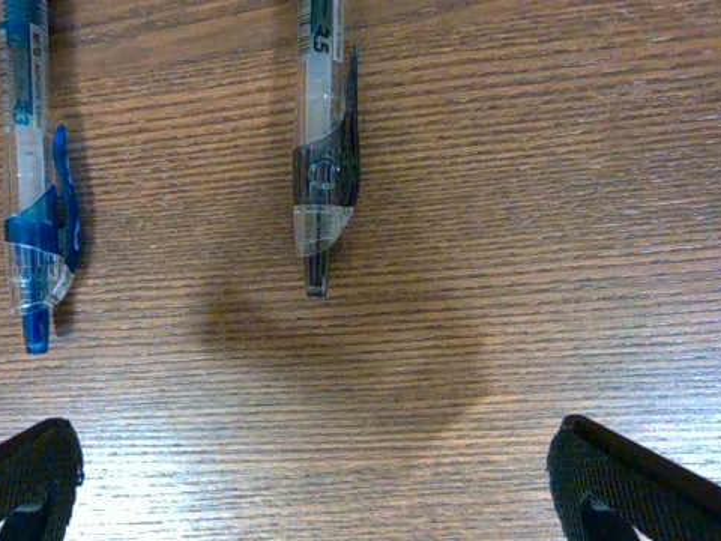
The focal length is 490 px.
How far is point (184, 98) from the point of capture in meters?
0.115

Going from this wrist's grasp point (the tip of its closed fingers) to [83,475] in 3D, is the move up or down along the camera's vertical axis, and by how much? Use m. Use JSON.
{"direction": "down", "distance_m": 0.020}

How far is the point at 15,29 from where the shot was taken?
10.6cm

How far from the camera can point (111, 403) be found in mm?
120

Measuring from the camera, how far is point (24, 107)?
4.25 inches

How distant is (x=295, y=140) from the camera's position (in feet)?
0.350

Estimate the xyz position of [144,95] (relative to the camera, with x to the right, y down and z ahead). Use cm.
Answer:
(-5.3, -4.3, 11.5)

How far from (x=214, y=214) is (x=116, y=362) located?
1.80 inches

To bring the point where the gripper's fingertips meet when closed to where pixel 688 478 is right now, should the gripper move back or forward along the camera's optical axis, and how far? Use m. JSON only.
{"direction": "back", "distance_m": 0.024}

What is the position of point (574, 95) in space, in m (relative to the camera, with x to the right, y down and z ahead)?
(0.047, -0.039, 0.111)

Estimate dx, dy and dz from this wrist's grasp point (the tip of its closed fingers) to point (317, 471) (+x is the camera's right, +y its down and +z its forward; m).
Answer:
(-0.002, 0.015, 0.024)

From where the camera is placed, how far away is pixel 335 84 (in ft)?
0.344

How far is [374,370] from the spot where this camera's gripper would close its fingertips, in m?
0.027

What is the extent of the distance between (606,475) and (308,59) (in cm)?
9.6

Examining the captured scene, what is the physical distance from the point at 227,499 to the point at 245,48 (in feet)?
0.363

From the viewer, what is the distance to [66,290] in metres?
0.115

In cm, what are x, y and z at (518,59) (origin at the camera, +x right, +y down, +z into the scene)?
(3.5, -4.7, 11.1)

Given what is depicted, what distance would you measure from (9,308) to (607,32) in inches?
6.24

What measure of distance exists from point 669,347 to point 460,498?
5.9cm

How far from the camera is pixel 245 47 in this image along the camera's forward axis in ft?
0.372

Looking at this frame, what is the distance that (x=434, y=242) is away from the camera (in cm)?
11.4
